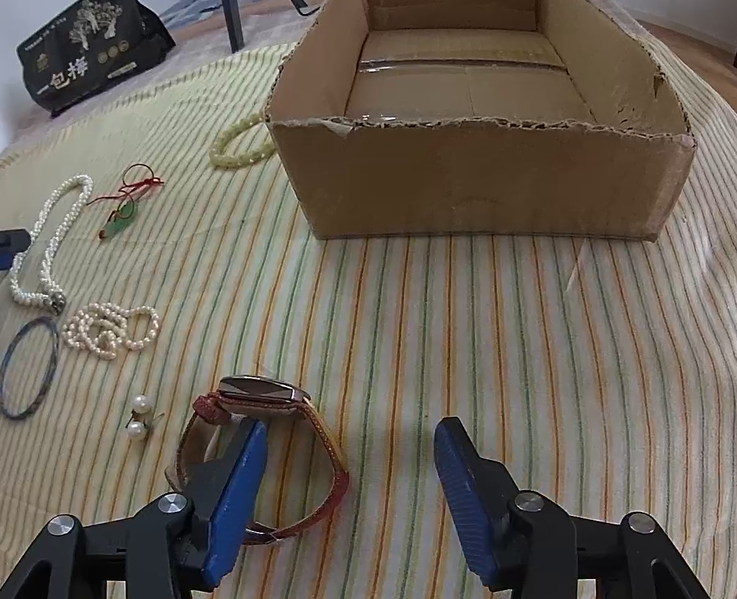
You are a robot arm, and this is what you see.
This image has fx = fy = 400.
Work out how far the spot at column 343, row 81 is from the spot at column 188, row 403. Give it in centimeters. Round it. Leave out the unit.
20
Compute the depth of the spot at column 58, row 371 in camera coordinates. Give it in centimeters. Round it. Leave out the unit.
17
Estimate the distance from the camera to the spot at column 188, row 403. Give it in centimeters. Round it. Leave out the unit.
15
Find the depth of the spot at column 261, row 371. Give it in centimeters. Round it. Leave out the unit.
15
